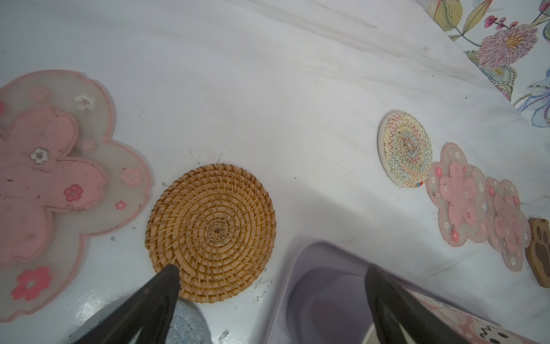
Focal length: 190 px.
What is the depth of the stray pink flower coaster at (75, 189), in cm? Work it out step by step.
Actual size ≈ 14.0 cm
Edge pixels: (75, 72), (75, 275)
Size in pixels = 275 - 72 = 203 px
Distance from the camera = focal length * actual size / size in pixels = 190 * 14.0 / 203 = 13.1 cm
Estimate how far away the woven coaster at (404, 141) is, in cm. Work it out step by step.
Actual size ≈ 10.4 cm
Edge pixels: (403, 111), (407, 187)
Size in pixels = sqrt((407 - 403)^2 + (187 - 111)^2) = 76 px
Distance from the camera = focal length * actual size / size in pixels = 190 * 10.4 / 76 = 26.0 cm
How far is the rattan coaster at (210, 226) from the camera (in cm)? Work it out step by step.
Actual size ≈ 10.6 cm
Edge pixels: (169, 186), (256, 277)
Size in pixels = sqrt((256 - 169)^2 + (277 - 186)^2) = 126 px
Distance from the camera = focal length * actual size / size in pixels = 190 * 10.6 / 126 = 16.0 cm
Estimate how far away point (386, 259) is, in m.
0.237
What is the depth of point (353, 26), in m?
0.277
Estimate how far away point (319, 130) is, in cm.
22.8
